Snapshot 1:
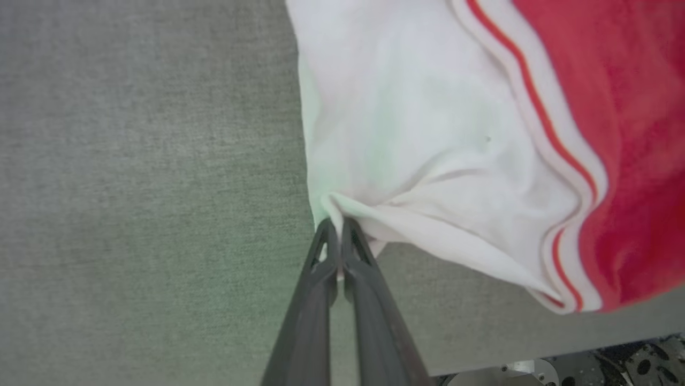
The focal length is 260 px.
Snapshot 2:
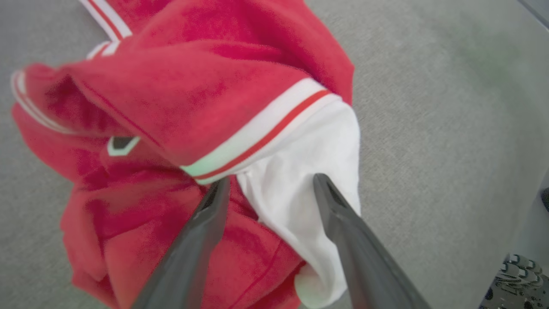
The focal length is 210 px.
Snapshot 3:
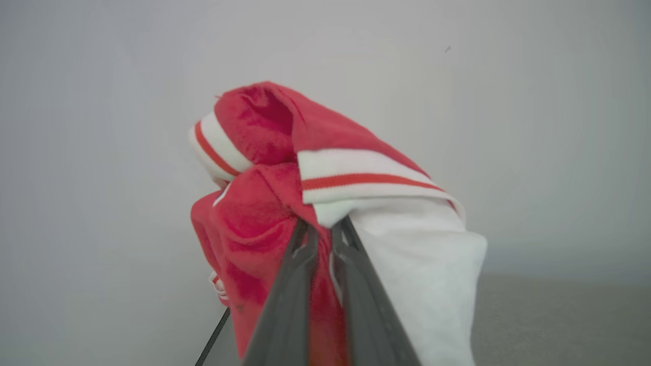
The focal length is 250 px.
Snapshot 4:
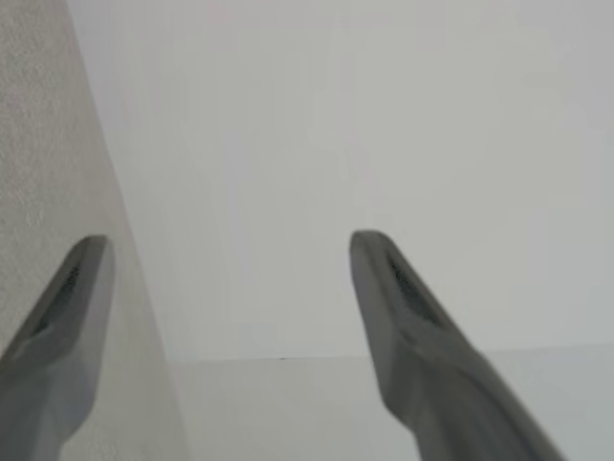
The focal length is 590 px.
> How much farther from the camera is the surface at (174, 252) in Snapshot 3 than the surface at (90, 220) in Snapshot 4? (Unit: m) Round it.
0.27
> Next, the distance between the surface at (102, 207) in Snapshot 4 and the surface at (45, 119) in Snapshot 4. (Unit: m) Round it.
0.09
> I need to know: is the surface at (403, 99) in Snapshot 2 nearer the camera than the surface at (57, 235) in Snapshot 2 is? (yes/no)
no
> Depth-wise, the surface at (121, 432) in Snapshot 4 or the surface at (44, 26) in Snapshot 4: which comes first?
surface at (44, 26) in Snapshot 4
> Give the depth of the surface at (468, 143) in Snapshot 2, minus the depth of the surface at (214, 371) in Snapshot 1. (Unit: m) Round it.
0.06
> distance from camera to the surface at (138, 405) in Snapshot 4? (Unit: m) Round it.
0.40
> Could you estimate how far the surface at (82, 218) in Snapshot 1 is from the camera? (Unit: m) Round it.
0.11
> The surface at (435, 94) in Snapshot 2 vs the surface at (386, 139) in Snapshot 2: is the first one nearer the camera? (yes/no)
no
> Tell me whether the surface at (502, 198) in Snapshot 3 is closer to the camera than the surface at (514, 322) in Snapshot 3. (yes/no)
no
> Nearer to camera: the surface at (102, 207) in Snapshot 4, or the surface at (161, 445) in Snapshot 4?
surface at (102, 207) in Snapshot 4
